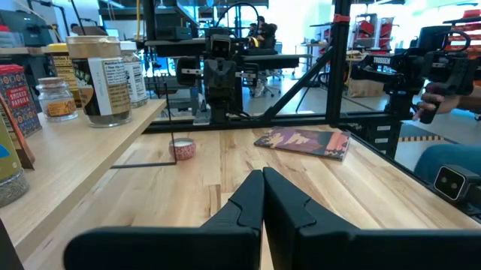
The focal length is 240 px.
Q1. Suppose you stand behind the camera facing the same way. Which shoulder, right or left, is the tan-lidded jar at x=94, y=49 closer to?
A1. left

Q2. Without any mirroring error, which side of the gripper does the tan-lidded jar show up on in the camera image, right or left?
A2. left

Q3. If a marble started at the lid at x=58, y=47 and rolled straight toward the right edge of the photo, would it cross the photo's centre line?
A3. yes

